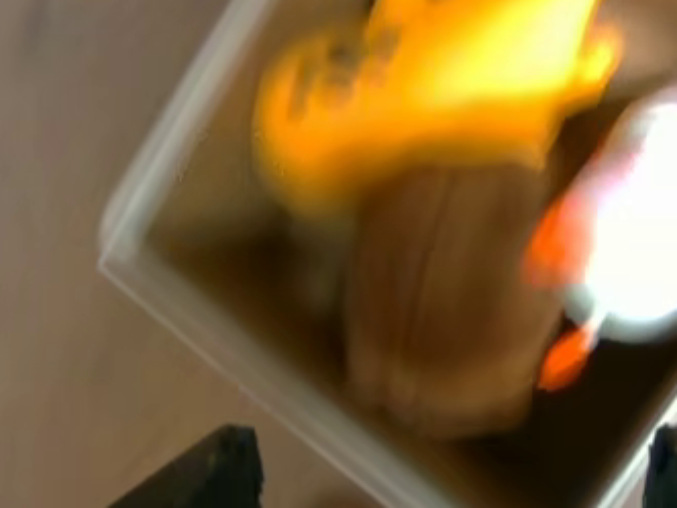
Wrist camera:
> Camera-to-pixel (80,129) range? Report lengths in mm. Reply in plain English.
The depth of pixel (80,129) is 393 millimetres.
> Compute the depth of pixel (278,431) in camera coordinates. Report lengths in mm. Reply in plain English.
Looking through the camera, pixel (278,431) is about 326 millimetres away.
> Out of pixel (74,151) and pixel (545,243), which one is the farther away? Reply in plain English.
In this photo, of pixel (74,151) and pixel (545,243), the more distant one is pixel (74,151).
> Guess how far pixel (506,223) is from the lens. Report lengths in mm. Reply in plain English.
From the lens, pixel (506,223) is about 206 millimetres away.
